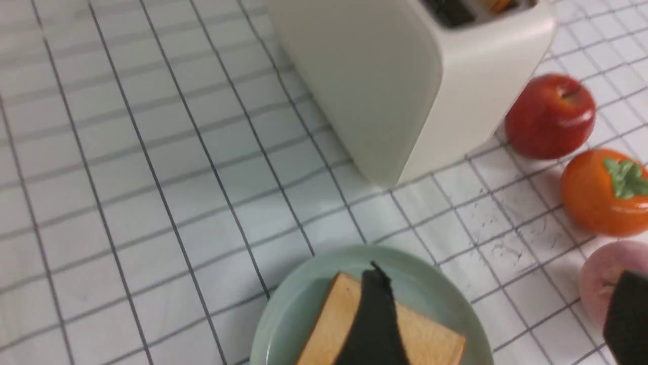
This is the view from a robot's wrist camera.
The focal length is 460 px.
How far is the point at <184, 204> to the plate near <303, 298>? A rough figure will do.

Around 13 centimetres.

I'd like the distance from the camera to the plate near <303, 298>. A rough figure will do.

Around 36 centimetres.

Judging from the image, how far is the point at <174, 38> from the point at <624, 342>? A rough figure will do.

Around 46 centimetres.

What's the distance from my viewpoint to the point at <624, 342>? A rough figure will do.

Around 11 centimetres.

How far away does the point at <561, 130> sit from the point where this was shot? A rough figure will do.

Around 42 centimetres.

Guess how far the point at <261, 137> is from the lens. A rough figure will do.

Around 43 centimetres.

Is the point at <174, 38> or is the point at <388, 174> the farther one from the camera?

The point at <174, 38>.

